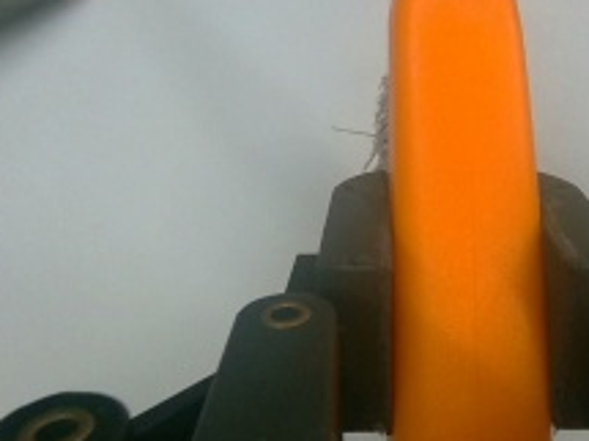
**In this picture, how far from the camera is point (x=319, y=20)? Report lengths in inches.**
Approx. 10.5 in

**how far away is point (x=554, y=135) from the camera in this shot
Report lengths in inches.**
Approx. 8.8 in

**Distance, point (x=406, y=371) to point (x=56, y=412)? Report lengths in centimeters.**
Approx. 4.1 cm

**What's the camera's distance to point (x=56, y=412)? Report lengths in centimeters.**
Approx. 6.6 cm

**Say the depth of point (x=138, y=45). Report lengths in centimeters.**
Approx. 27.4 cm

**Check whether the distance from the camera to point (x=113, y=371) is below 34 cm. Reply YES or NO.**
YES

